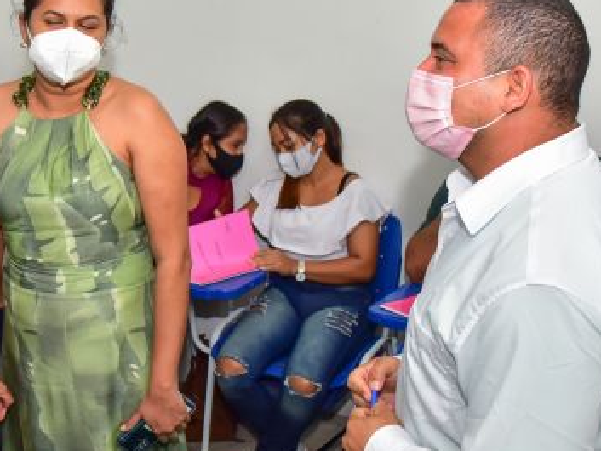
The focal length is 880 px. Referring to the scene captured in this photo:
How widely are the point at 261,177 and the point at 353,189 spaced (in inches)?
22.8

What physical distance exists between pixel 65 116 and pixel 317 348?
1.41m

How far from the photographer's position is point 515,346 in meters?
1.06

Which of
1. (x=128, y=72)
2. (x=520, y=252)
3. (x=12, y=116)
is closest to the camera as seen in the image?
(x=520, y=252)

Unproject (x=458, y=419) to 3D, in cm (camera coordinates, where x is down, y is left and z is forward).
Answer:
(26, -21, 121)

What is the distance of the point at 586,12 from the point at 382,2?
678 mm

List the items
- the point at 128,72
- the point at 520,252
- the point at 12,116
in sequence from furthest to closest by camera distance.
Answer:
1. the point at 128,72
2. the point at 12,116
3. the point at 520,252

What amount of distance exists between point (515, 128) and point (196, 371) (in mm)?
2345

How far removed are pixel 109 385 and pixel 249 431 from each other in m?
1.55

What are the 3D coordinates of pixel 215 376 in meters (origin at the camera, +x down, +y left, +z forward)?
(0.56, 0.32, 3.23)

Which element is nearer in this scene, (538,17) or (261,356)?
(538,17)

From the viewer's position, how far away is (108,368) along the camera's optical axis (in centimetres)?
198

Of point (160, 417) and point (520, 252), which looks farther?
point (160, 417)

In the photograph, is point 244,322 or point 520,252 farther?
point 244,322

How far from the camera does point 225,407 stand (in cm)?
341

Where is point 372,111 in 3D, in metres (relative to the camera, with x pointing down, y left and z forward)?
(-0.43, -0.26, 3.40)

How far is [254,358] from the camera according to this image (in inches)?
120

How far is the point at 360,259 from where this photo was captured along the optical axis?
10.4 feet

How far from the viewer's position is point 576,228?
3.77ft

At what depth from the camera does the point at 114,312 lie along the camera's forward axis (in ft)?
6.45

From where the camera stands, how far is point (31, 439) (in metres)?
2.04

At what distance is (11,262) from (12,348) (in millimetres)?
209

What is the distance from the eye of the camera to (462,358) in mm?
1147
